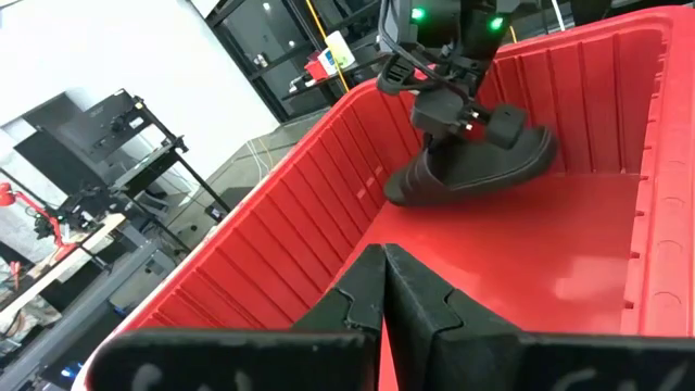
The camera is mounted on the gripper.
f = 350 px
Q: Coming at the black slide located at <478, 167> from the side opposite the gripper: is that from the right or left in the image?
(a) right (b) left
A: a
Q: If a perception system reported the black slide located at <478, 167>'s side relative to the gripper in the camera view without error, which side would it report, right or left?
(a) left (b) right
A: b
